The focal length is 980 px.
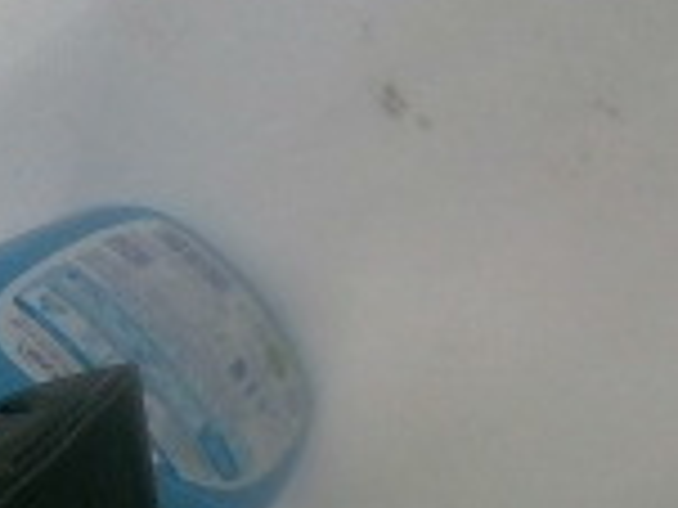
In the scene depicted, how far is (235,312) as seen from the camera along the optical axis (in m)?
0.273

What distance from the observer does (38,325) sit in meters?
0.201

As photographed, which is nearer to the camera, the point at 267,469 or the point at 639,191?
the point at 267,469

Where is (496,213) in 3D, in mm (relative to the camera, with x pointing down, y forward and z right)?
(-12, 278, 45)

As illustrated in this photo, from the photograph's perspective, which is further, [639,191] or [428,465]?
[428,465]

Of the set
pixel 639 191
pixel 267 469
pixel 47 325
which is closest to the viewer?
pixel 47 325

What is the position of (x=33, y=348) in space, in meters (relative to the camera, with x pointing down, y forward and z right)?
(0.018, 0.195, -0.055)

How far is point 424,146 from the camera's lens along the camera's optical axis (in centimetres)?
27.8

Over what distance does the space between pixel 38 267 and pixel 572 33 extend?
14.8 cm

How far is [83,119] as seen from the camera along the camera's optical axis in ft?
0.968

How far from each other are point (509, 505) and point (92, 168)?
0.157 m

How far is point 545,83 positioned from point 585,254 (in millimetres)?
49

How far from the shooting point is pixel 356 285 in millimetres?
289

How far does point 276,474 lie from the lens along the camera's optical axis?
256mm

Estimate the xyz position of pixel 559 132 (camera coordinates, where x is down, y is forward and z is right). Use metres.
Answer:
(-0.034, 0.270, 0.062)

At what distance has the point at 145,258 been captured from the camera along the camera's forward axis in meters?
0.255

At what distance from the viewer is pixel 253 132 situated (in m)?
0.287

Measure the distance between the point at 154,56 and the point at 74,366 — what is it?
4.61 inches

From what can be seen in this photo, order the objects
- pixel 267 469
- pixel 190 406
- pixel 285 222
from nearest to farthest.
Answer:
pixel 190 406, pixel 267 469, pixel 285 222

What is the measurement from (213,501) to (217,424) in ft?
0.067

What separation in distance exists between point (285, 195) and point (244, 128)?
21mm

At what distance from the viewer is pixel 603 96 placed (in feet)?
0.874

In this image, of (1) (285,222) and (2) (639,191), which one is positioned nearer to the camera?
(2) (639,191)
